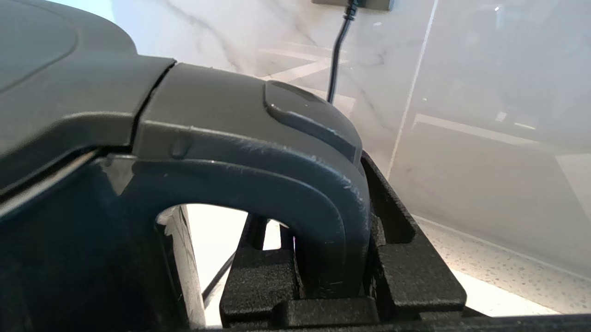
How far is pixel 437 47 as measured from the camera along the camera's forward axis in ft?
0.909

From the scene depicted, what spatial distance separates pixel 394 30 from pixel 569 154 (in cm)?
19.4

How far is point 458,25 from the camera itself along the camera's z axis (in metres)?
0.263

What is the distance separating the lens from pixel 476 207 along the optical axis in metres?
0.322

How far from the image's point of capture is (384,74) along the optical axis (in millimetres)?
311

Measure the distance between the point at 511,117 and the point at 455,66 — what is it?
69 millimetres

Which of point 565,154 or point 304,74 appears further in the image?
point 304,74

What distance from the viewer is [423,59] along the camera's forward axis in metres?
0.287

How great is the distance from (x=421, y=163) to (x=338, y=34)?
17.0cm

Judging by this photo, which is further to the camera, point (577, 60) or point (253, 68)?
point (253, 68)

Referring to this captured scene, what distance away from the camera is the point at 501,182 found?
296mm

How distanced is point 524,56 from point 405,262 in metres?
0.270

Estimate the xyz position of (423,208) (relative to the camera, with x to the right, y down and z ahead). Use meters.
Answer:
(0.155, 0.050, 0.362)

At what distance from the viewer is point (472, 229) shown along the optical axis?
13.33 inches

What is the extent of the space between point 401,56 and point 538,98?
0.125m

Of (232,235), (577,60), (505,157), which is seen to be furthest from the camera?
(232,235)

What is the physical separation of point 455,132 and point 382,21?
5.25 inches

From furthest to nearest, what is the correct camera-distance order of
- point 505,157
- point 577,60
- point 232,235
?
1. point 232,235
2. point 505,157
3. point 577,60

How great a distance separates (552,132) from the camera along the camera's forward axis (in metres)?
0.259

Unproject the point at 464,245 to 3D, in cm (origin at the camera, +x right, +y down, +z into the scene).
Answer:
(19.2, 8.9, 33.7)

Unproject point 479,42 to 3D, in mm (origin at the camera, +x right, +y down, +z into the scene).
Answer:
(162, -112, 260)

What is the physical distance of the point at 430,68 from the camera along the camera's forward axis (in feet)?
0.942

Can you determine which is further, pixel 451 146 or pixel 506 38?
pixel 451 146
